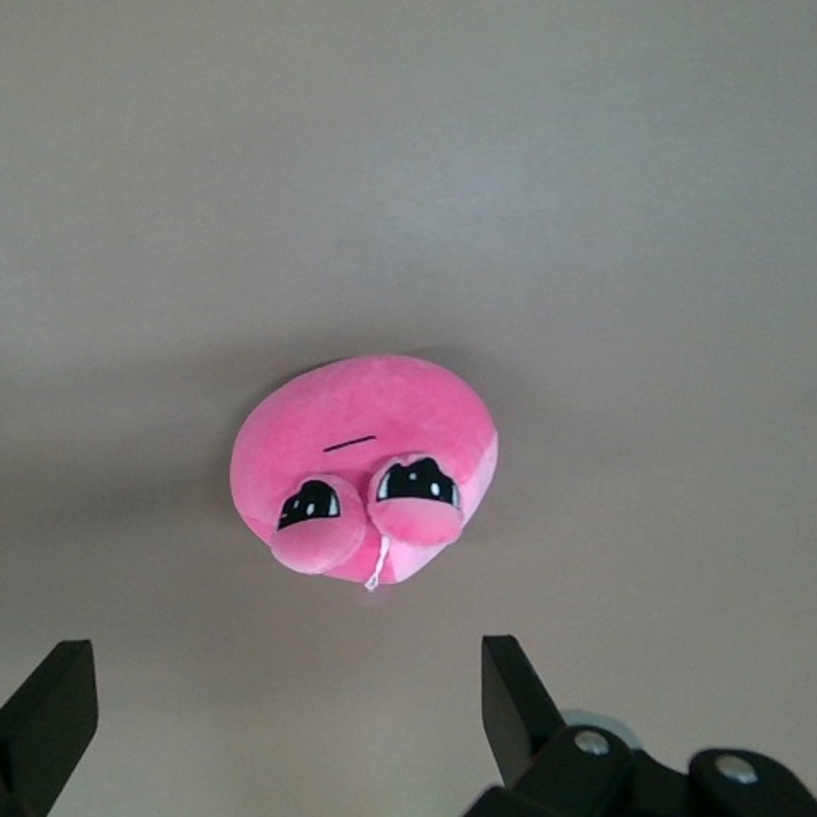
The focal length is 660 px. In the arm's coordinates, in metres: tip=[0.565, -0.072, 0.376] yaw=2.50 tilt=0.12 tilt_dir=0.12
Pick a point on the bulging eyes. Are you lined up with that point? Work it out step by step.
Bulging eyes: pixel (419, 491)
Going straight down, the gripper lands at: (347, 422)
Offset right in the image: about 0.043 m
Offset up in the image: about -0.027 m
Image right, in the arm's axes = (cos(yaw), sin(yaw)) = (cos(2.50), sin(2.50)) = (-0.801, 0.598)
Image up, in the arm's axes = (-sin(yaw), cos(yaw)) = (-0.598, -0.801)
Move = offset right * image right + offset up * image up = 0.043 * (-0.801, 0.598) + (-0.027) * (-0.598, -0.801) = (-0.018, 0.047) m
New position = tip + move = (0.565, -0.072) + (-0.018, 0.047) = (0.547, -0.025) m
Distance to move = sqrt((-0.018)^2 + 0.047^2) = 0.050 m
Lined up (within 0.02 m)? 0.050 >= 0.02, so no
